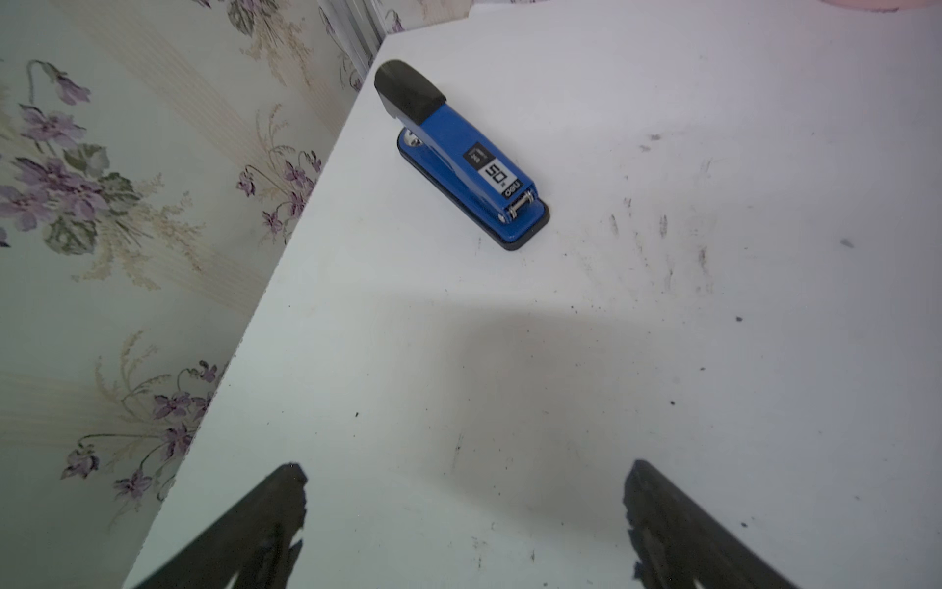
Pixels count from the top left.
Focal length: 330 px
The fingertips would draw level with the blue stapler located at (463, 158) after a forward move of 6 inches.
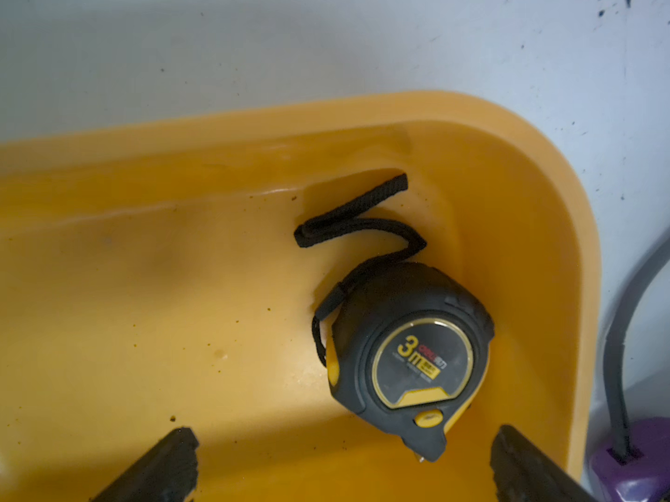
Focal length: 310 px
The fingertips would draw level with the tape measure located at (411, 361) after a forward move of 1 inch.
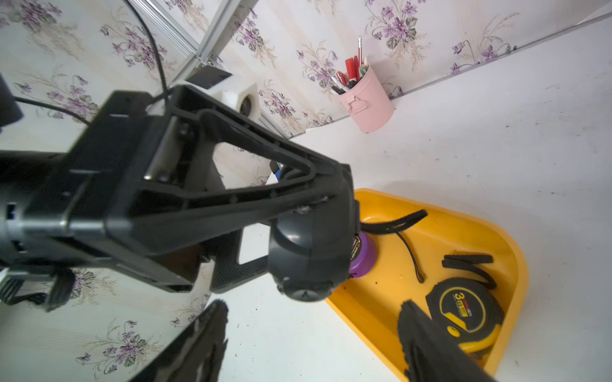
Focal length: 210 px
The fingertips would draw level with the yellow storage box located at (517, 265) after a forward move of 3 inches.
